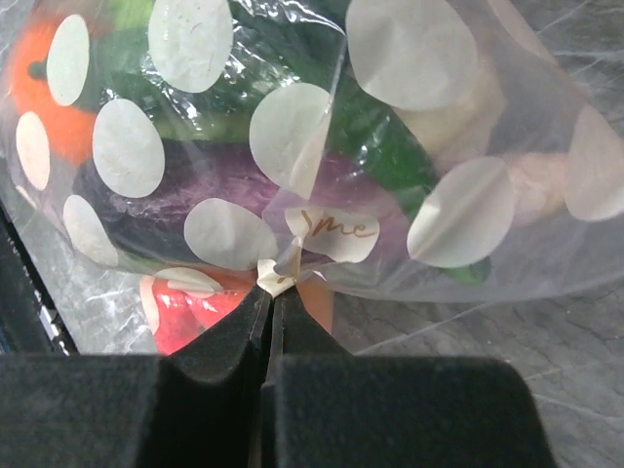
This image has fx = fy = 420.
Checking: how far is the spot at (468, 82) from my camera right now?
106mm
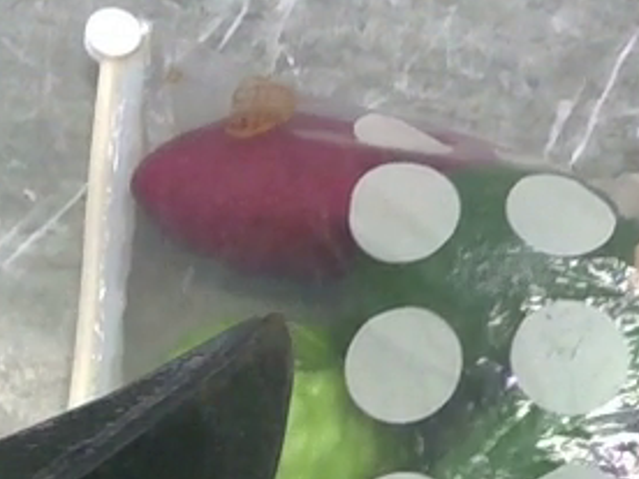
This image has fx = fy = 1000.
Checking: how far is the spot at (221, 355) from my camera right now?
129mm
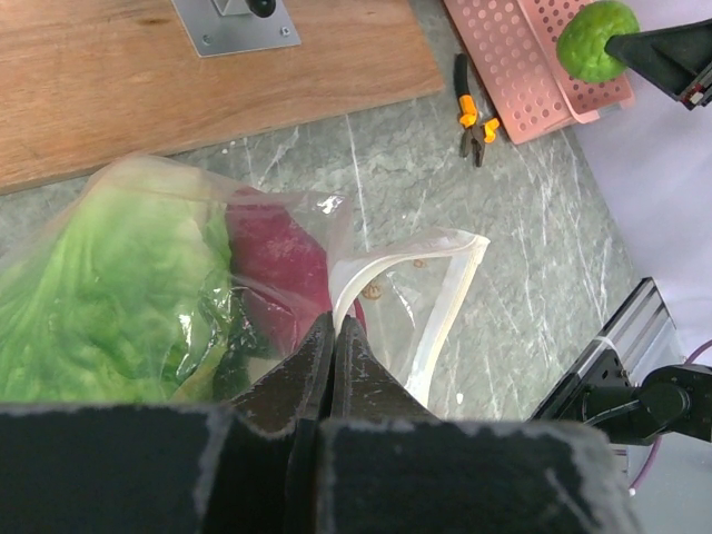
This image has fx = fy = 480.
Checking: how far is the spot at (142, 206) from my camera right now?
274mm
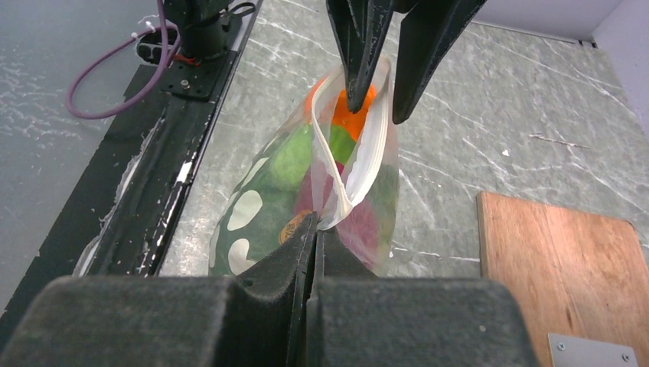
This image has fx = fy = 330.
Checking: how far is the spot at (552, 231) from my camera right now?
434mm
